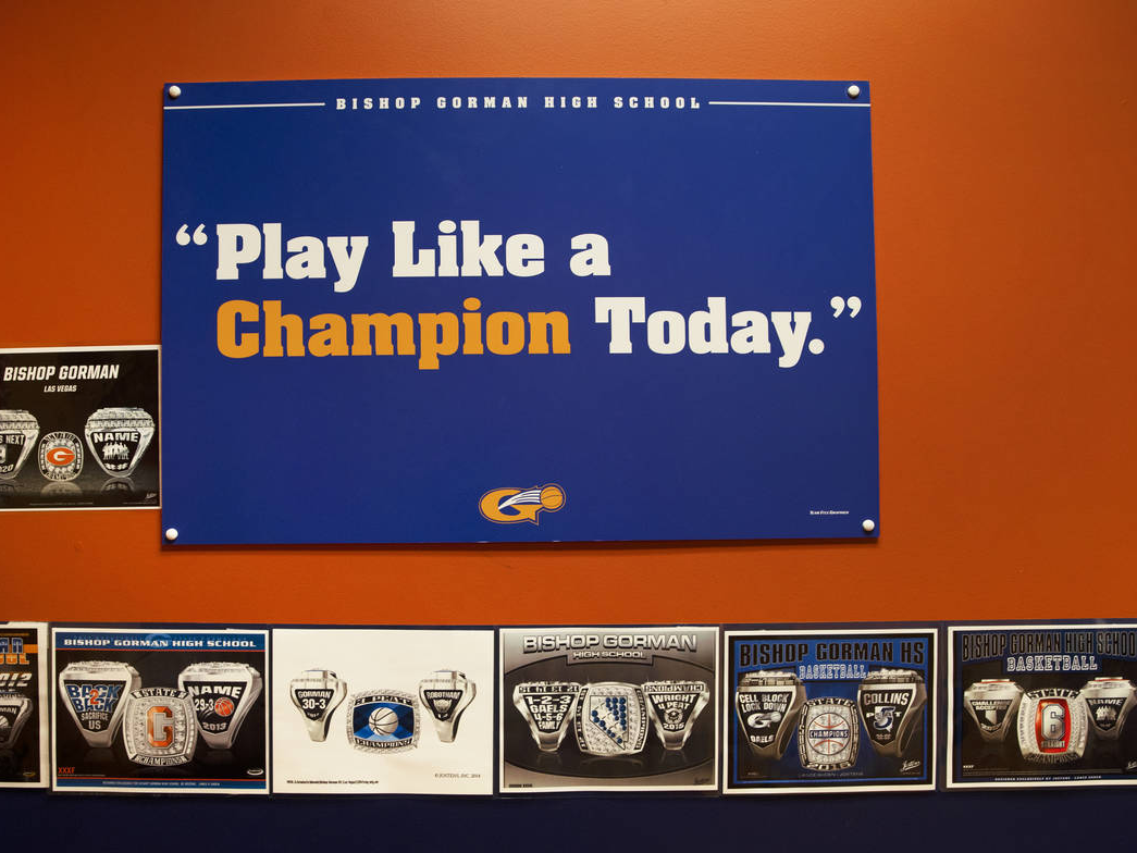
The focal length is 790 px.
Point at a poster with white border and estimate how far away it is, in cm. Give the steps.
Pixel: (608, 709)
Endpoints: (498, 713), (715, 704)
Span in the image = √((715 − 498)² + (713 − 704)²) = 217 px
True span ≈ 28.0 cm
Distance from the camera = focal length × true span ÷ span in the image = 790 × 28.0 ÷ 217 = 101.9 cm
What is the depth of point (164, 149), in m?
1.035
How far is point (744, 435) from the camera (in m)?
1.017
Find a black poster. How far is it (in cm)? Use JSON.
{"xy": [58, 429], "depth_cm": 103.0}
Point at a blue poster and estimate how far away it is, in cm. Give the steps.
Pixel: (517, 309)
Endpoints: (162, 309), (872, 309)
Span in the image = 872 − 162 = 710 px
True span ≈ 91.7 cm
Distance from the camera = focal length × true span ÷ span in the image = 790 × 91.7 ÷ 710 = 102.0 cm
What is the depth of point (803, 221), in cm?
103.3
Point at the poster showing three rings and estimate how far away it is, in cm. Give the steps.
Pixel: (381, 713)
Endpoints: (271, 709), (491, 713)
Span in the image = √((491 − 271)² + (713 − 709)²) = 220 px
True span ≈ 28.4 cm
Distance from the camera = focal length × true span ÷ span in the image = 790 × 28.4 ÷ 220 = 102.0 cm
